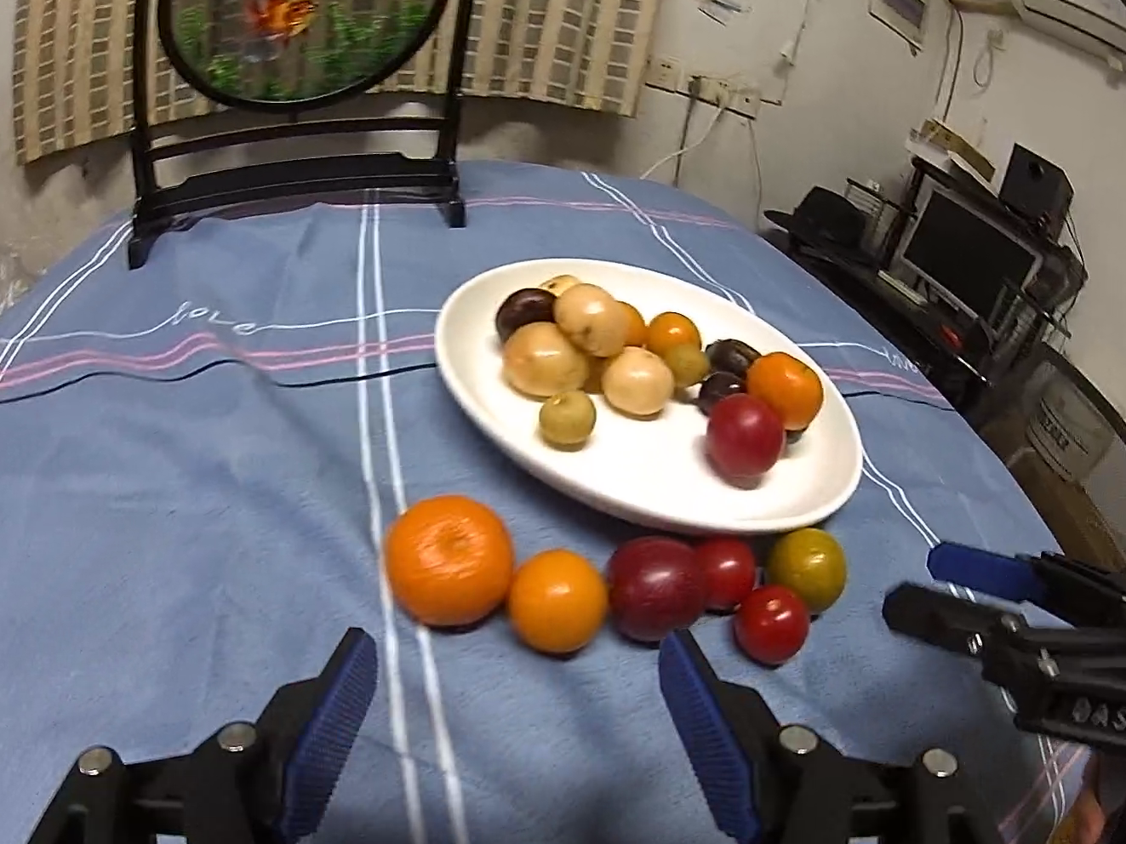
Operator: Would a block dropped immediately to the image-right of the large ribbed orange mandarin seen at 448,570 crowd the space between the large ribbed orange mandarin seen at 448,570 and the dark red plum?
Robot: yes
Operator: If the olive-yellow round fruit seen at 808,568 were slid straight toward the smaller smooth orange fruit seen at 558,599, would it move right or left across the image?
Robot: left
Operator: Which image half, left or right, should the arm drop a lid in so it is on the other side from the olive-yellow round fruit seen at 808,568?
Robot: left
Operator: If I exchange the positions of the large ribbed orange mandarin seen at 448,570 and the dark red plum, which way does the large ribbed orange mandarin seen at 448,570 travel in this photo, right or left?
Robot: right
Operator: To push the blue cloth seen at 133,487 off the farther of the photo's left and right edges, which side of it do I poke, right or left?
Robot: left
